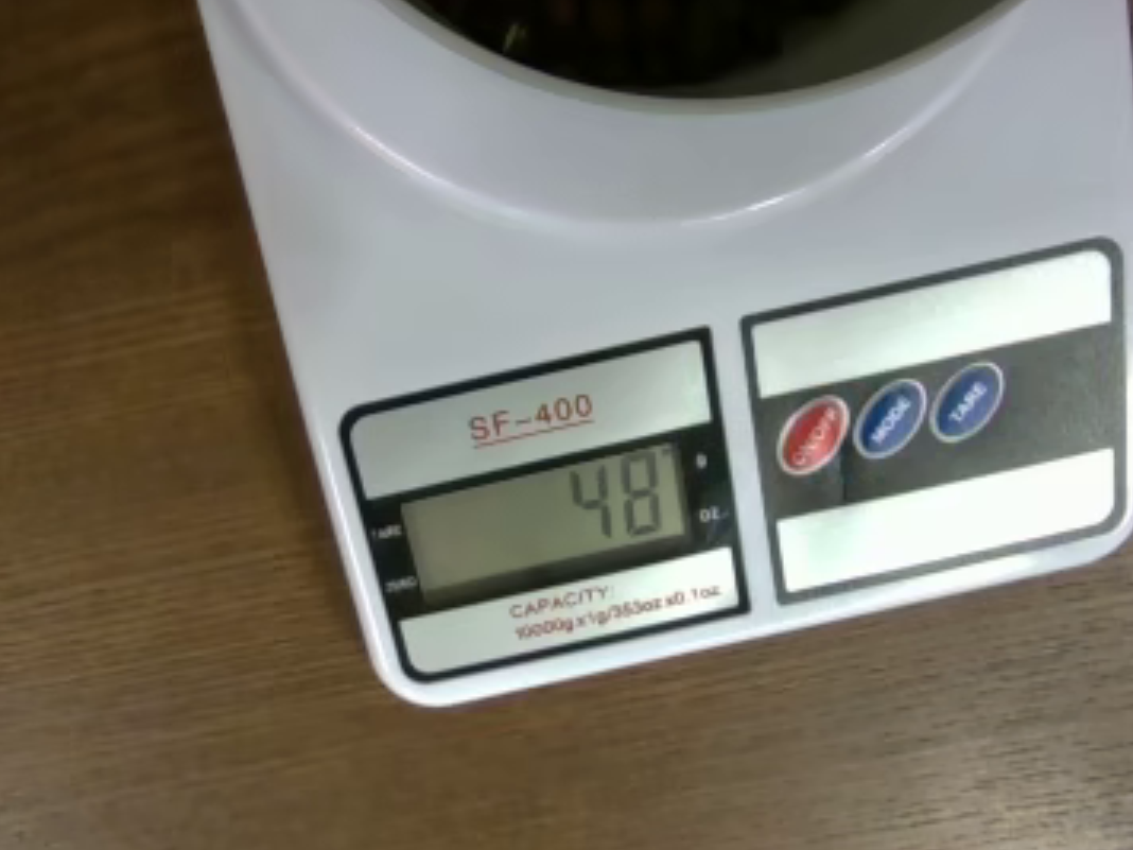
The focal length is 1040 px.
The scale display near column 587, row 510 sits 19.4 cm from the camera.
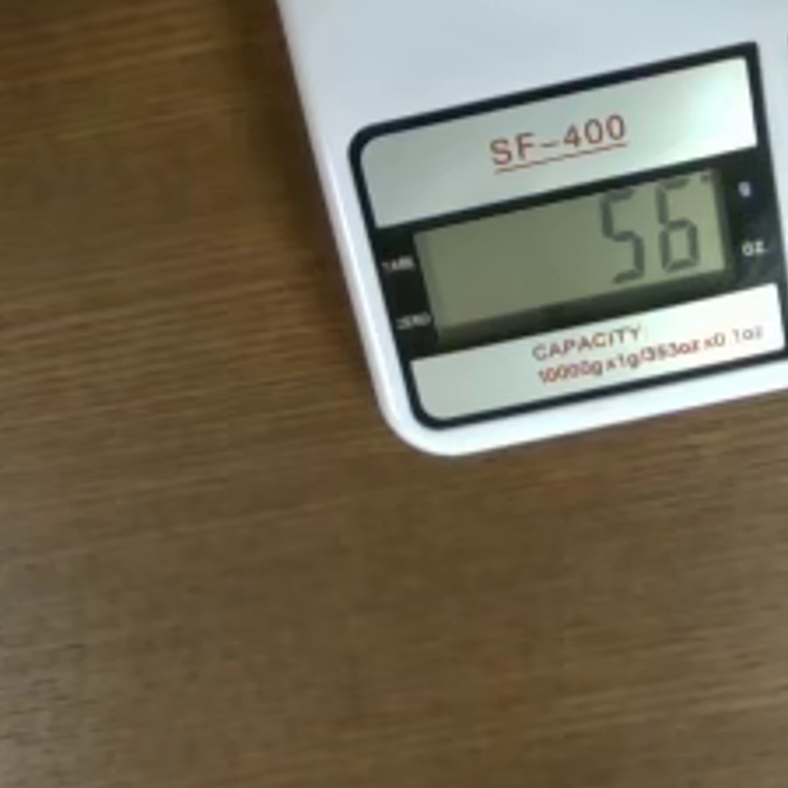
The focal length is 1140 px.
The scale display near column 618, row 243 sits 19.4 cm from the camera.
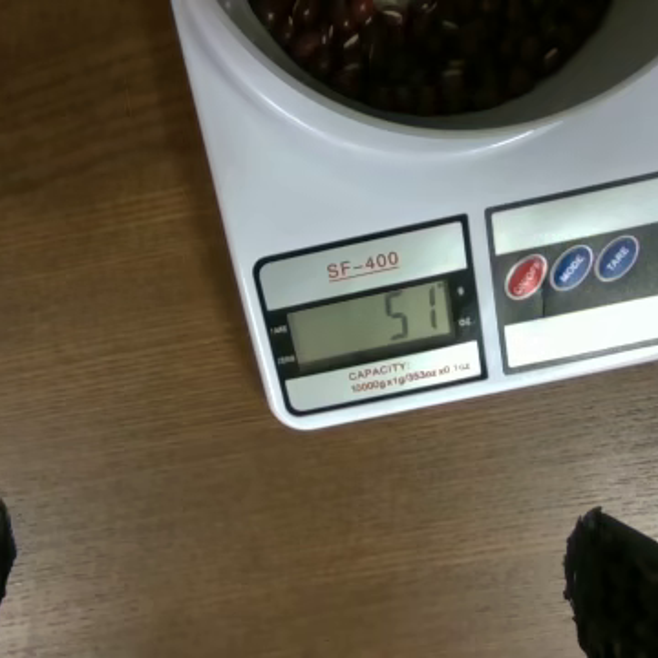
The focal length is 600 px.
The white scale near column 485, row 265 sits 18.8 cm from the camera.
